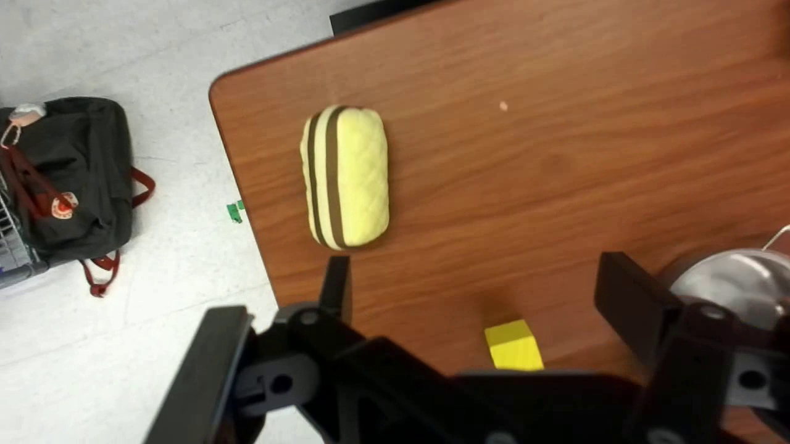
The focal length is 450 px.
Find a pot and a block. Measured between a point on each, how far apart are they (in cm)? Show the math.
Pot: at (731, 286), depth ≈ 30.2 cm
Block: at (516, 349), depth ≈ 30.9 cm
Difference across the image ≈ 14.8 cm
Depth difference = 30.9 - 30.2 = 0.7 cm
Total distance = √(difference across the image² + depth difference²) = √(14.8² + 0.7²) = 14.8 cm
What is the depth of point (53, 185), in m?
1.022
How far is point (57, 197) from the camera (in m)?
1.023
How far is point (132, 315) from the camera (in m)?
1.172
